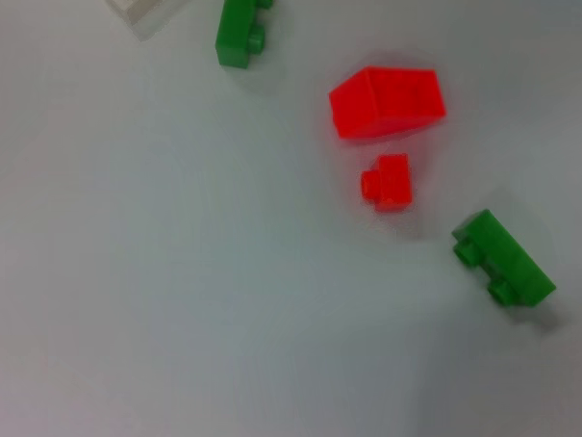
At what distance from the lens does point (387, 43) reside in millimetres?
201

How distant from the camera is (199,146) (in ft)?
0.64

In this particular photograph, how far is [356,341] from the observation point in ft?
0.61

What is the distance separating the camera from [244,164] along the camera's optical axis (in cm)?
19.4

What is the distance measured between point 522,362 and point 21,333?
159 mm

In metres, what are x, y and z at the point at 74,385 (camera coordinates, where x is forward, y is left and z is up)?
(0.183, 0.067, -0.052)

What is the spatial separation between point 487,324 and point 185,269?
99mm

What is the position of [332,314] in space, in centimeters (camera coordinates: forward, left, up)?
(18.7, -1.3, -3.1)

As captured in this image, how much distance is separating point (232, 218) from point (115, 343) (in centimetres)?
5.4

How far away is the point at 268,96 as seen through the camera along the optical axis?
0.651ft

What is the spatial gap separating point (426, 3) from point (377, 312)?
0.353ft

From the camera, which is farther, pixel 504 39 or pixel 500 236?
pixel 504 39

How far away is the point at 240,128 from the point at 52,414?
0.11 meters

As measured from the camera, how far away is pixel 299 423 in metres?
0.18

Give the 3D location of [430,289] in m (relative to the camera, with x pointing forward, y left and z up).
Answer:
(0.189, -0.045, -0.023)

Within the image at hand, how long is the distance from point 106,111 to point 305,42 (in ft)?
0.23

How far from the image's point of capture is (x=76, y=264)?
0.19 metres

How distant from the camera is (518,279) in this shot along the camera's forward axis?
0.17 metres

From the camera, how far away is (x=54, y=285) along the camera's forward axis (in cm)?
18.9
